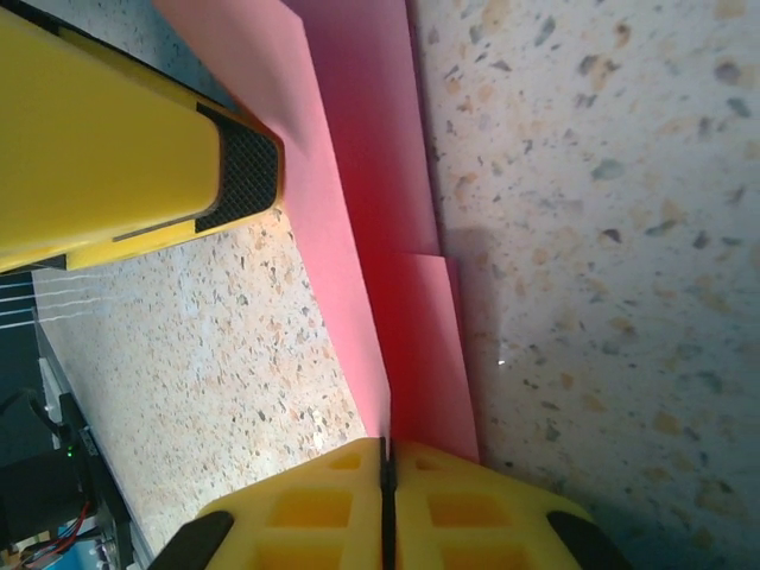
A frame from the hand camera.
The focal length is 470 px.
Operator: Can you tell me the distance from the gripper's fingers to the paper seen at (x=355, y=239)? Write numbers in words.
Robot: five centimetres
